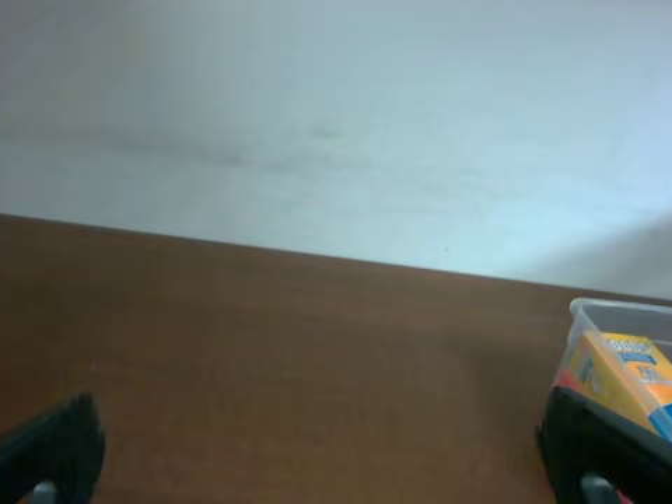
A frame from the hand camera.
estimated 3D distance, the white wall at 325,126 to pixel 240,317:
10.4in
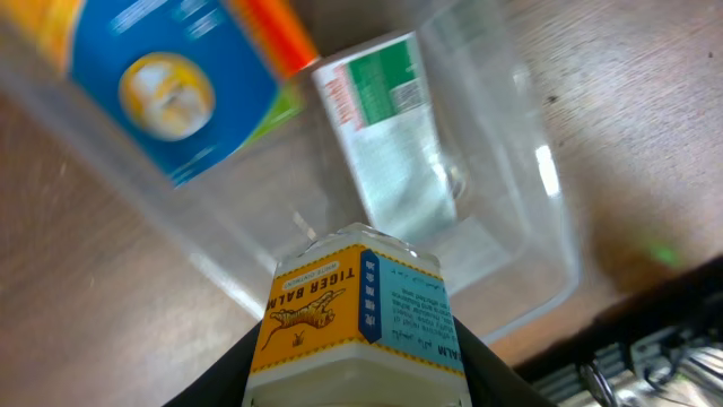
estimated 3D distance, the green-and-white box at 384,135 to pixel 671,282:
13.6in
